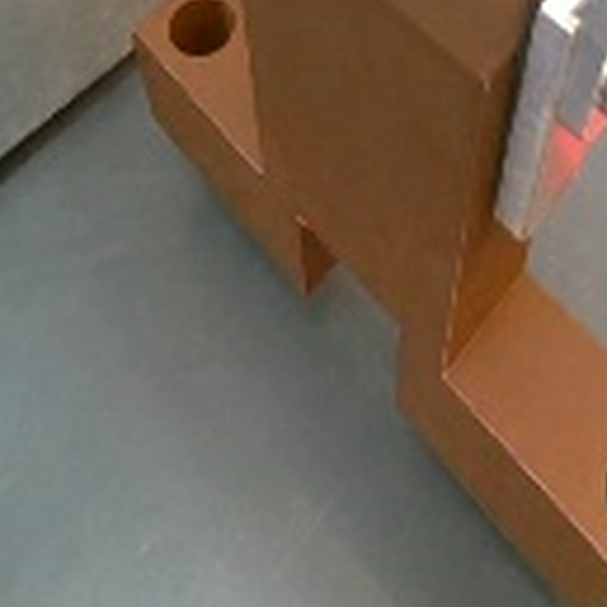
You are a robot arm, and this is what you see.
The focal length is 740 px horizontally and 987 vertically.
Operator: For the spot at pixel (449, 7) and the spot at pixel (510, 388), which is farther from the camera?
Robot: spot at pixel (510, 388)
Operator: For the spot at pixel (581, 430) and the spot at pixel (190, 501), which is farther from the camera?
Robot: spot at pixel (190, 501)
Operator: For the spot at pixel (402, 590) and the spot at pixel (91, 110), which is farther from the camera?
Robot: spot at pixel (91, 110)
Operator: Guess how far the spot at pixel (444, 463) is from the lens. In mm, please.
Robot: 201
Operator: Could you work out the distance between the spot at pixel (444, 463) and the spot at pixel (91, 110) in mm?
Robot: 158
Operator: Please determine how far apart the spot at pixel (190, 501) and the spot at pixel (581, 430) are. In mm, please.
Robot: 102
